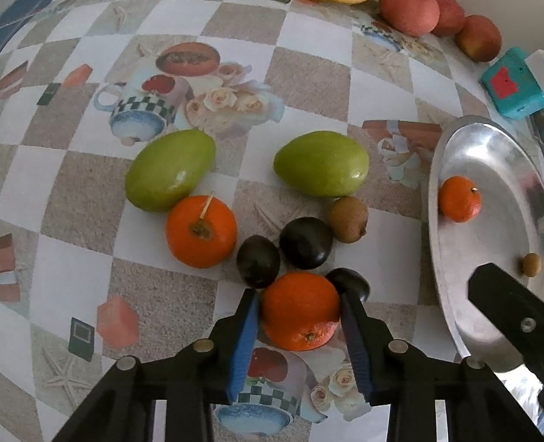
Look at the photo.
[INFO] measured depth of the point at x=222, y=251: 122mm
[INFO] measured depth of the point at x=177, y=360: 68mm
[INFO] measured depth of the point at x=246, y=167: 158mm
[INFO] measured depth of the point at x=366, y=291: 129mm
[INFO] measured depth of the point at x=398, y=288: 154mm
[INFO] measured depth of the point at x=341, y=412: 130mm
